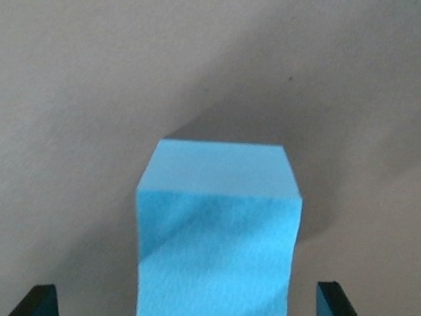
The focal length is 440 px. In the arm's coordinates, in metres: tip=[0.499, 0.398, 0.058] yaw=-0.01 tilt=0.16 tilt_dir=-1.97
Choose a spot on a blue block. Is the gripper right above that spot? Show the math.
Blue block: at (217, 248)
Going straight down, the gripper lands at: (188, 291)
Gap right in the image ~ 0.012 m
Gap up in the image ~ 0.026 m
Image right, in the arm's axes = (cos(yaw), sin(yaw)) = (cos(-0.01), sin(-0.01)) = (1.000, -0.010)
Image up, in the arm's axes = (-sin(yaw), cos(yaw)) = (0.010, 1.000)
Move = gap right * image right + gap up * image up = 0.012 * (1.000, -0.010) + 0.026 * (0.010, 1.000) = (0.012, 0.026) m
Goal = tip + move = (0.499, 0.398) + (0.012, 0.026) = (0.511, 0.424) m
Distance to move = sqrt(0.012**2 + 0.026**2) = 0.029 m
Lined up (within 0.02 m)? 0.029 >= 0.02, so no
